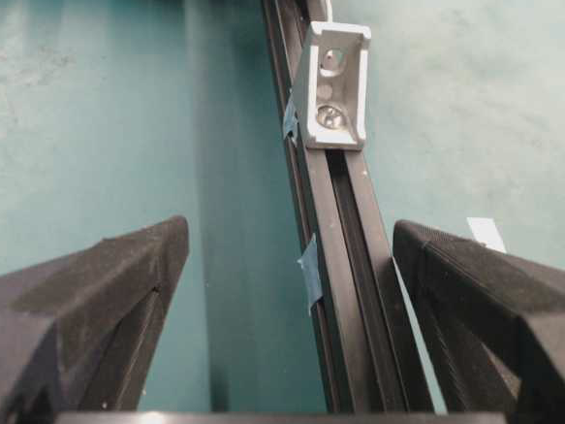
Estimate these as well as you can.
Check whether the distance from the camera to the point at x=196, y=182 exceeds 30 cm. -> Nope
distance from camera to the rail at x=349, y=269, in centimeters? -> 16.1 cm
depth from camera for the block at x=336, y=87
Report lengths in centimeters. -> 19.9 cm
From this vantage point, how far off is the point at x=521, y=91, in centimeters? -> 29.5 cm
